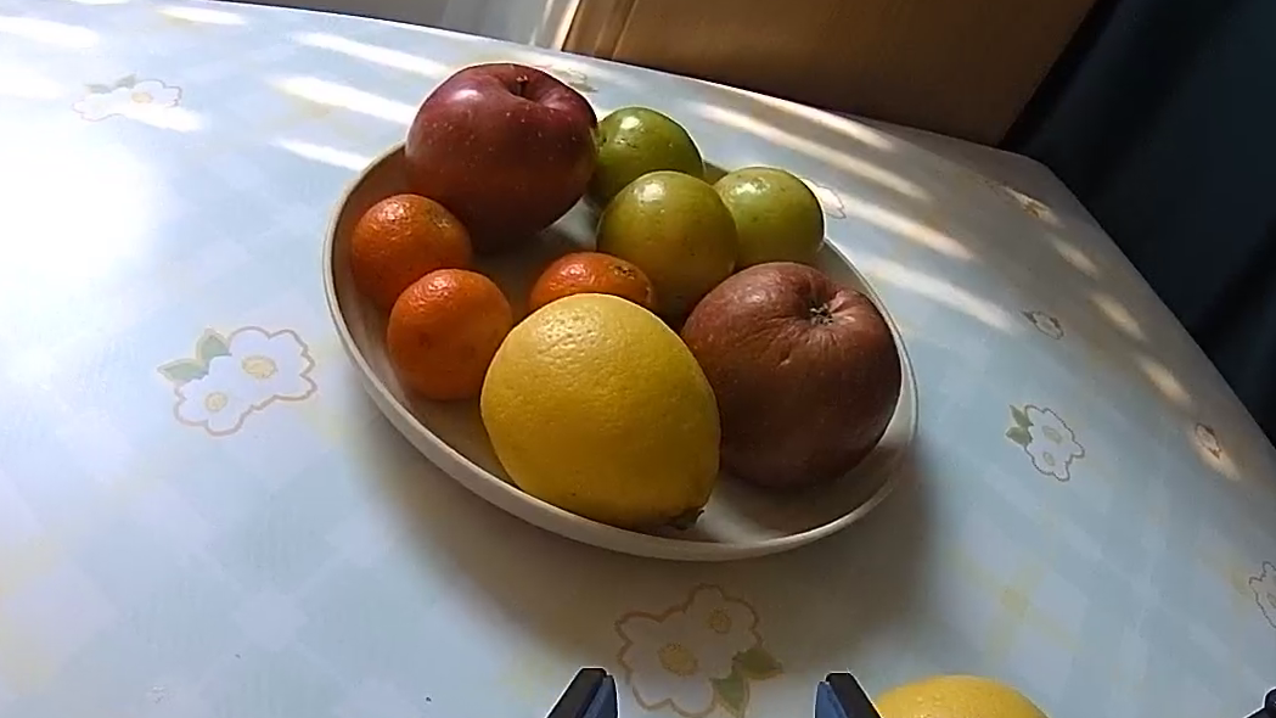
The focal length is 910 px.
grip width for the lemon at column 597, row 408: 6 cm
range to the lemon at column 597, row 408: 21 cm
